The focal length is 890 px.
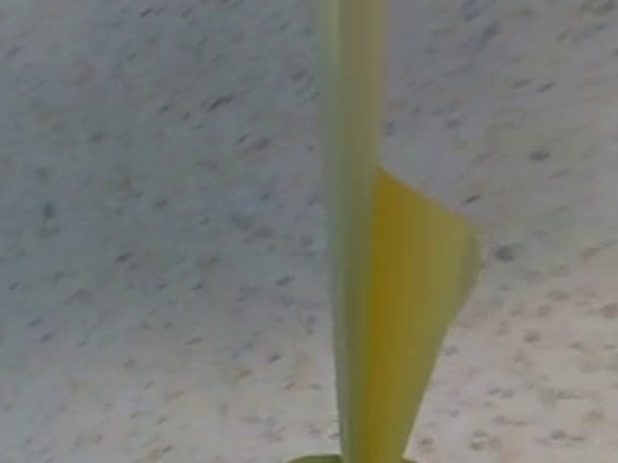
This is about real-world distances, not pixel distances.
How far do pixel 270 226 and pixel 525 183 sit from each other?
7.0cm

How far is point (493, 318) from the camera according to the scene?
223 millimetres

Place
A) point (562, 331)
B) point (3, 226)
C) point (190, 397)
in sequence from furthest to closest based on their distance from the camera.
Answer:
1. point (3, 226)
2. point (190, 397)
3. point (562, 331)

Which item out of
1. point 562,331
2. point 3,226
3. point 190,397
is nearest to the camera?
point 562,331

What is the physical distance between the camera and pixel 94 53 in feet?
0.885

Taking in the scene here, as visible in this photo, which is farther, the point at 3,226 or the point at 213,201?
the point at 3,226

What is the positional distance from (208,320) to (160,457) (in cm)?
4.0

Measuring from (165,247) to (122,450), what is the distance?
5.8 centimetres

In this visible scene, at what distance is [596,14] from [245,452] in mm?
147

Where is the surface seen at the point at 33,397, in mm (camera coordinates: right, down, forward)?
(-81, 49, 268)

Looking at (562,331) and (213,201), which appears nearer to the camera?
(562,331)

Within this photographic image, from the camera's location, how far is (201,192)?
25.4cm

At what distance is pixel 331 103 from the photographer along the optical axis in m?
0.241

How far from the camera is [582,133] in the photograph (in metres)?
0.218

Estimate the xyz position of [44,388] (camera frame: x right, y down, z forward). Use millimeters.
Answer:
(-77, 46, 267)

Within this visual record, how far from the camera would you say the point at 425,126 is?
23.2 centimetres

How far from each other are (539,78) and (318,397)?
0.101m

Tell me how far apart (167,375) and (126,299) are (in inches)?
0.99

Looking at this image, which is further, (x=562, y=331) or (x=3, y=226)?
(x=3, y=226)

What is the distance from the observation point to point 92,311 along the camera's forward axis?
0.263 m

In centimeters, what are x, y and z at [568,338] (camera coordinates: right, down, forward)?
(6.4, 2.6, 21.6)

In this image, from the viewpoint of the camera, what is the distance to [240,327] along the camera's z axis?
246 millimetres

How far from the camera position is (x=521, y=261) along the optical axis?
221mm
